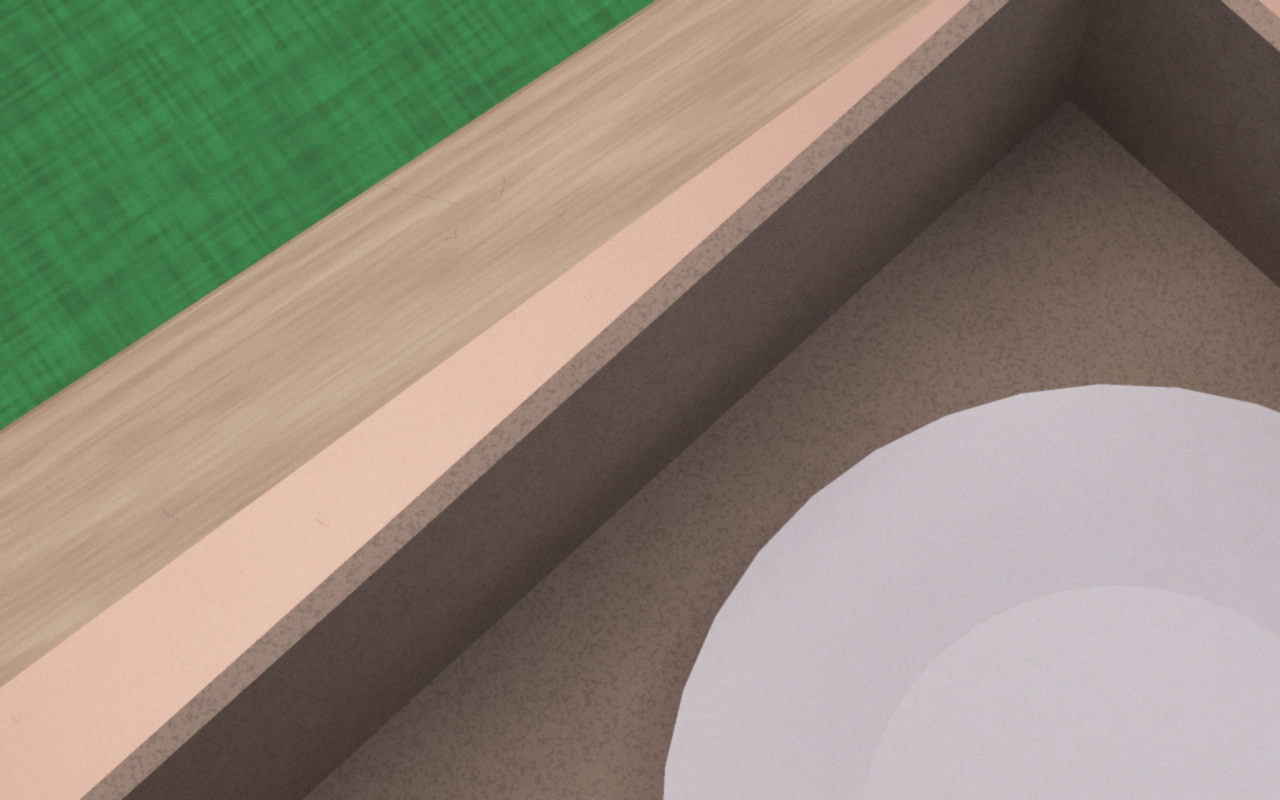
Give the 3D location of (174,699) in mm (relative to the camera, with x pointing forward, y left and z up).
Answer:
(899, 129, -83)

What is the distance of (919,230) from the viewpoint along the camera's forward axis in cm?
93.4

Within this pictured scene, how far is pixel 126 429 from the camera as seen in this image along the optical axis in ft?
3.04

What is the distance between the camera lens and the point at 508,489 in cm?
81.8

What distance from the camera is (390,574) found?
0.80m

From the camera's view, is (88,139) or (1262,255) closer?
(1262,255)

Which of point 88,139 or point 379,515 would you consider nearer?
point 379,515

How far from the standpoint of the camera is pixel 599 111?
958mm

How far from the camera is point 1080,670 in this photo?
2.914ft

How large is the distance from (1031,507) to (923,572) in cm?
3.5

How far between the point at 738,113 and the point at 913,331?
87mm

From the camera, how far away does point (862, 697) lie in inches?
34.81

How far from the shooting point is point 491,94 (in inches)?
66.01

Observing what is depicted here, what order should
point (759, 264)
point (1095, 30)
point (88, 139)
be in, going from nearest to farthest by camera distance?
point (759, 264) < point (1095, 30) < point (88, 139)

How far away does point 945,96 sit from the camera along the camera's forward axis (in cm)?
85.3

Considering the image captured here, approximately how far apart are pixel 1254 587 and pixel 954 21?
18.4 cm

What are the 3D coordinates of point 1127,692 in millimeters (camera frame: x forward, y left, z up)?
(886, -133, -80)

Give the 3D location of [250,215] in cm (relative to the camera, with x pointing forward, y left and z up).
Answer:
(165.7, 19.9, 9.4)

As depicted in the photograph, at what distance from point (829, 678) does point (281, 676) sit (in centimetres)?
16.7

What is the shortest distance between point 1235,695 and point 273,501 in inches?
10.77

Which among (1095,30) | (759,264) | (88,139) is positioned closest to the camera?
(759,264)

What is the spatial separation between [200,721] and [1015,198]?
30.3cm
